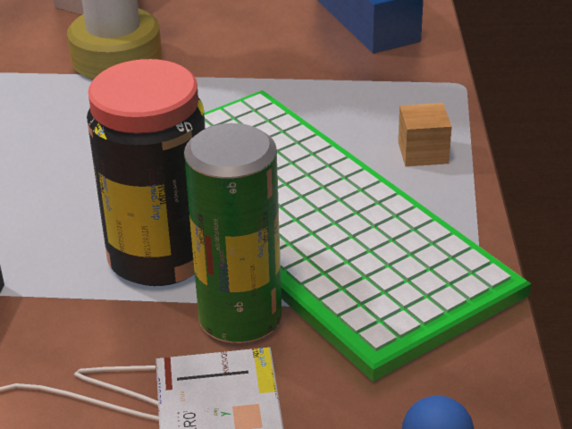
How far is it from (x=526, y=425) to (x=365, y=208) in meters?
0.207

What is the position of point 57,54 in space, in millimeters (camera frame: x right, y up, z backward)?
(-199, 139, -1044)

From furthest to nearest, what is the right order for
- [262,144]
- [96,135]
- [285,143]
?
[285,143], [96,135], [262,144]

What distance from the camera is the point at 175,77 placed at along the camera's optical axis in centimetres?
74.1

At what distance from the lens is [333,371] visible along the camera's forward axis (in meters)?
0.726

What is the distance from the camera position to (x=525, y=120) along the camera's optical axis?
2.601 metres

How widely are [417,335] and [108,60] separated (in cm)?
39.8

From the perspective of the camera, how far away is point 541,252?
7.342 ft

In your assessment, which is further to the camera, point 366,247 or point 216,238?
point 366,247

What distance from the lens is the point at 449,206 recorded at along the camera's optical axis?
33.69 inches

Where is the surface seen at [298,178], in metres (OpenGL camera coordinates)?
(0.009, 0.026, -0.860)

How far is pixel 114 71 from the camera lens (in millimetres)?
749

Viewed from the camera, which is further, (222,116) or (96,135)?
(222,116)

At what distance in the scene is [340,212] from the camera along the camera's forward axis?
2.707ft

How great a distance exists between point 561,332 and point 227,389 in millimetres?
1543

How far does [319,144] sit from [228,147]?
0.717ft

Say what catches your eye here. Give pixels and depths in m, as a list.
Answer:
- jar [145,167]: 0.728 m
- can [235,231]: 0.689 m

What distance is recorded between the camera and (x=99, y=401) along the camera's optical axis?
706 mm
